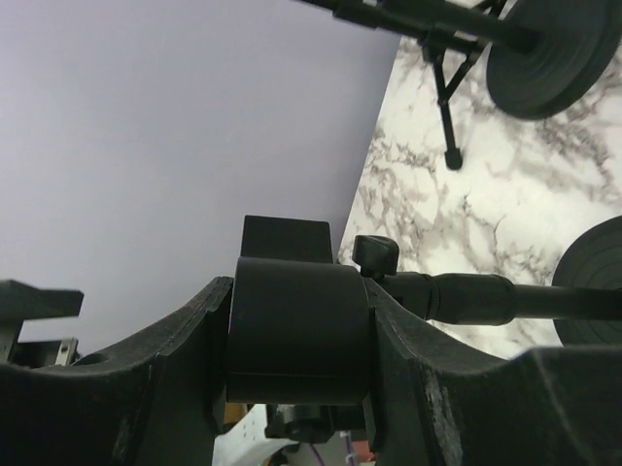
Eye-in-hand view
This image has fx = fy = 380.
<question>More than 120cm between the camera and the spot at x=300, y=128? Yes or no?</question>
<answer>No.</answer>
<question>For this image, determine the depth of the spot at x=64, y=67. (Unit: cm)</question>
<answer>49.5cm.</answer>
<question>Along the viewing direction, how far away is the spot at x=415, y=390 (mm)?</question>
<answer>61mm.</answer>
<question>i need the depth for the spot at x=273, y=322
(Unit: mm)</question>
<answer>98mm.</answer>
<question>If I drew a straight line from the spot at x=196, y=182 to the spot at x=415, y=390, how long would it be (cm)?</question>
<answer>59.3cm.</answer>
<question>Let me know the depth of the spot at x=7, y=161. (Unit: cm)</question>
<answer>53.0cm.</answer>
